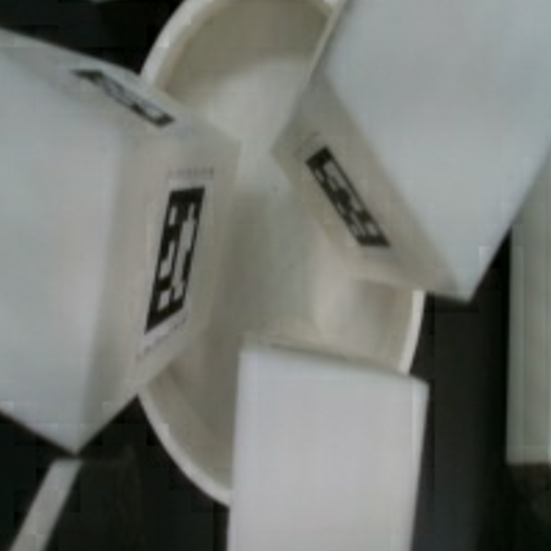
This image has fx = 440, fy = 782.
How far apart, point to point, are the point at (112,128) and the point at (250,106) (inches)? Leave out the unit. 3.4
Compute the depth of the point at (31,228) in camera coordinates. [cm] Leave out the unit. 7.5
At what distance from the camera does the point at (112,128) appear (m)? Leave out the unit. 0.073
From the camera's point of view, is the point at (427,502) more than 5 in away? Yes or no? Yes
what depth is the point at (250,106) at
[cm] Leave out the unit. 15.5
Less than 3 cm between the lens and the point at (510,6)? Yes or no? No
